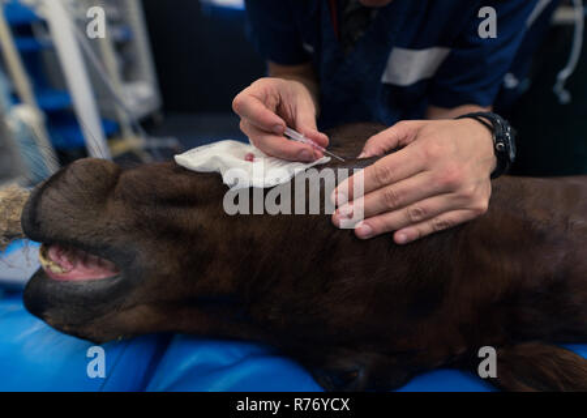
If you measured the gauze pad with a tape, what would you get along its longest side, in cm? Answer: Roughly 14.3 cm
What depth does the camera see the wristwatch at, in cm? Answer: Roughly 49.5 cm
